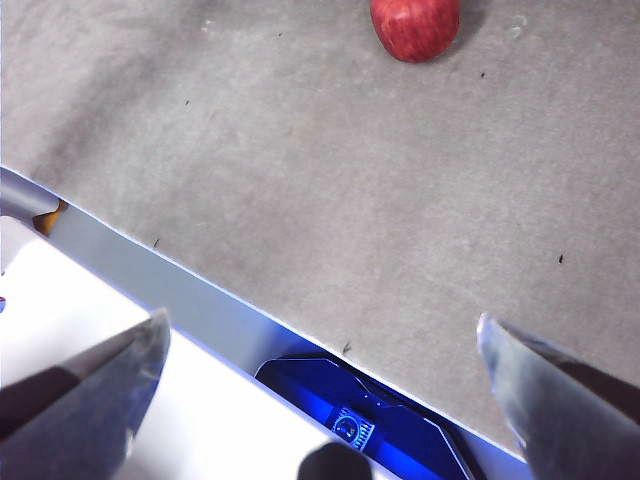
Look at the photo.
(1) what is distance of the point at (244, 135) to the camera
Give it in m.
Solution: 0.445 m
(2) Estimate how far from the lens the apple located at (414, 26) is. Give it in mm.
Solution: 352 mm
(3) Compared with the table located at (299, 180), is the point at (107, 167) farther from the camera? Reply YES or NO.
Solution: YES
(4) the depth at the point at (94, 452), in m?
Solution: 0.091 m
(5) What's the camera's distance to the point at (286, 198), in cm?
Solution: 40.4 cm
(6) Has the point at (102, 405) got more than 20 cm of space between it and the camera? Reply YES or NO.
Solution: NO
